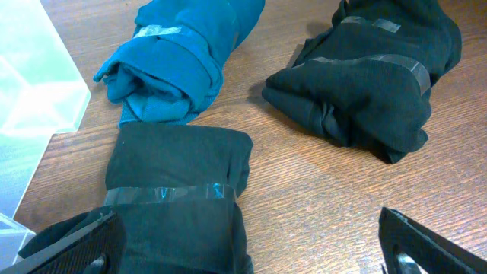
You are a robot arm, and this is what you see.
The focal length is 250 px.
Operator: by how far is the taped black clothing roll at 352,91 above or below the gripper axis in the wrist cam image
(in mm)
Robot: Up 19 mm
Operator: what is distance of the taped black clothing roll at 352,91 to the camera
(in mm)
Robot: Roughly 209 mm
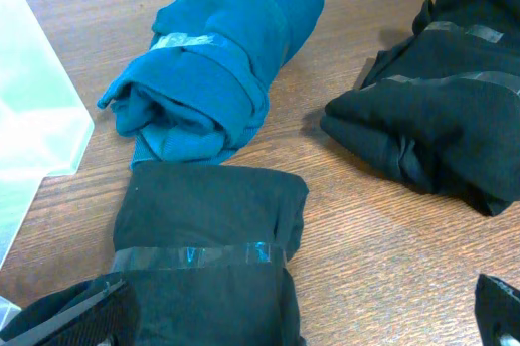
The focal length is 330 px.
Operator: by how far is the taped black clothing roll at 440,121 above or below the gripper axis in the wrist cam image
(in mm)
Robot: Up 19 mm
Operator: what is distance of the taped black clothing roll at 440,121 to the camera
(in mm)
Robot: Roughly 209 mm
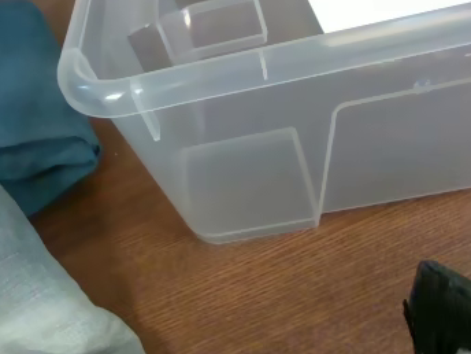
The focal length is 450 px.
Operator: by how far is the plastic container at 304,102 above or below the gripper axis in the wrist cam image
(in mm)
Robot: Up 7 mm
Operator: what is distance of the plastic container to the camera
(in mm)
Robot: Roughly 169 mm
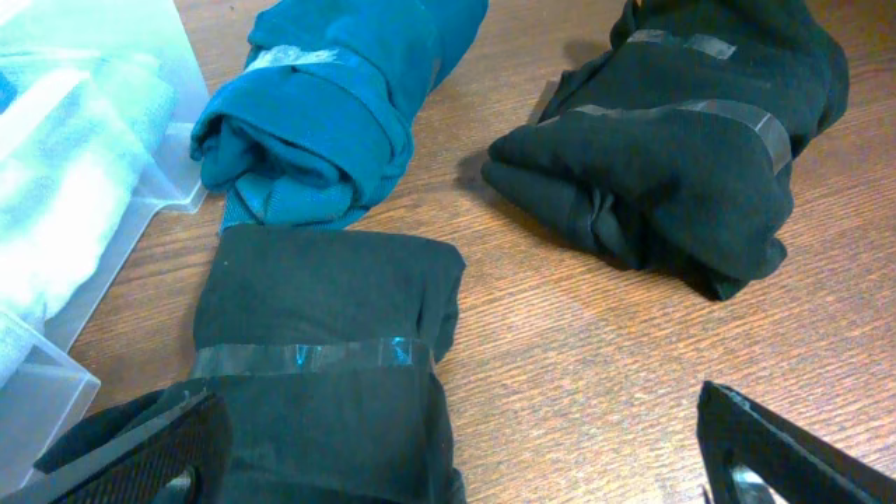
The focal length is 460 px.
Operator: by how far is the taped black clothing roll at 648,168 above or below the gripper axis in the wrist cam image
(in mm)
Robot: Up 19 mm
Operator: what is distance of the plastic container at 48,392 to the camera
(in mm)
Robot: Roughly 207 mm
